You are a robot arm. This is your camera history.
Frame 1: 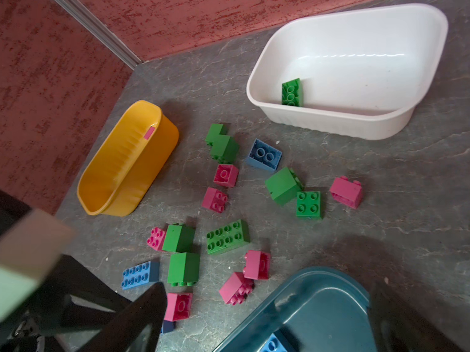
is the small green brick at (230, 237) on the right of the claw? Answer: no
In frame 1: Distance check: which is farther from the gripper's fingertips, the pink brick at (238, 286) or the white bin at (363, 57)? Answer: white bin
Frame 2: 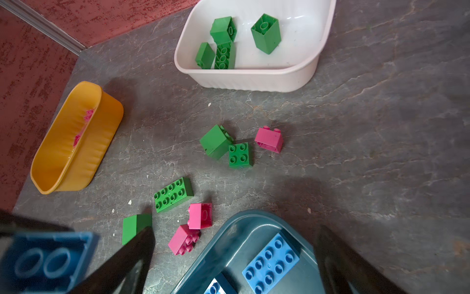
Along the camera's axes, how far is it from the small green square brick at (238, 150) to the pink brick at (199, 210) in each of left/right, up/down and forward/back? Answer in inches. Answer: 2.2 to the left, 3.1 down, 0.6 back
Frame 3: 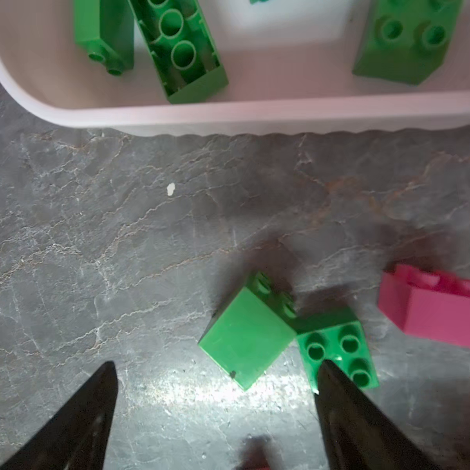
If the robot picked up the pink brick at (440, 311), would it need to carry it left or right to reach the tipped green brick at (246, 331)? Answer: left
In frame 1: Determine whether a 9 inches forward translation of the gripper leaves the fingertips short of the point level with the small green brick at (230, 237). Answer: no
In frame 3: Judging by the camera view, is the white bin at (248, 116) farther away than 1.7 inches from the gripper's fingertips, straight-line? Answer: yes
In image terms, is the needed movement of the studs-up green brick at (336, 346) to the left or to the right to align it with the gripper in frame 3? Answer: left
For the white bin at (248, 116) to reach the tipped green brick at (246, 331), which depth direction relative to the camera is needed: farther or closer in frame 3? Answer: farther
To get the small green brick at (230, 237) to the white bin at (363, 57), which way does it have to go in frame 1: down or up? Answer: up
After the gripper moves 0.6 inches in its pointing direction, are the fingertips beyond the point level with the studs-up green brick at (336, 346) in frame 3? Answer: no
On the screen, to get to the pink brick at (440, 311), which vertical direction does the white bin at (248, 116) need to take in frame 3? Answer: down
